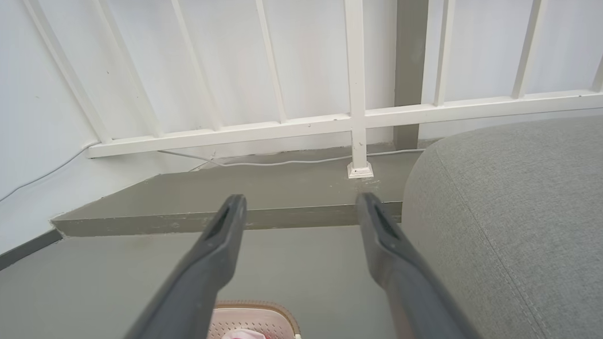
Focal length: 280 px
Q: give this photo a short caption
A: gripper near a white railing and grey upholstery
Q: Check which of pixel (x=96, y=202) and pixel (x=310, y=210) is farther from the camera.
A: pixel (x=96, y=202)
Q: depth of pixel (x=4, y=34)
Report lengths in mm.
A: 669
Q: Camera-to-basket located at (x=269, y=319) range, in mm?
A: 450
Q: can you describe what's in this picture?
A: two dark gripper fingers reach out over a grey floor with a pink basket at the bottom, a rounded grey fabric piece on the right, and a white railing on a grey ledge against a white wall.
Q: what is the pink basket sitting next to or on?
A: it's on the grey floor, partly hidden behind the left gripper finger.
